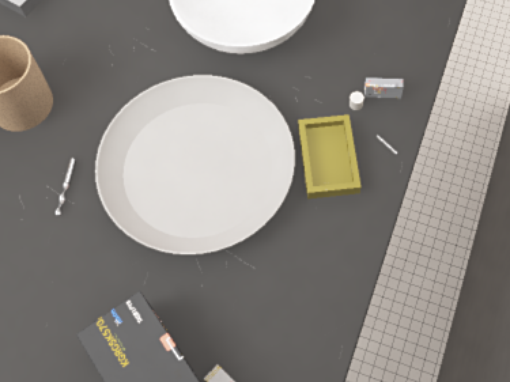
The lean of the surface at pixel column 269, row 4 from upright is 90 deg.
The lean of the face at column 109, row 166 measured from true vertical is 49 deg.
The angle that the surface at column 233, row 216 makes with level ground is 1 deg.
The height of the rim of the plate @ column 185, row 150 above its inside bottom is 2.6 centimetres.
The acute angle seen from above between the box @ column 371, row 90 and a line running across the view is 4 deg.
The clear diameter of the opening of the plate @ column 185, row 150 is 26.4 centimetres.
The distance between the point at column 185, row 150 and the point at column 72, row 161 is 15.6 centimetres.
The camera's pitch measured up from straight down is 24 deg.
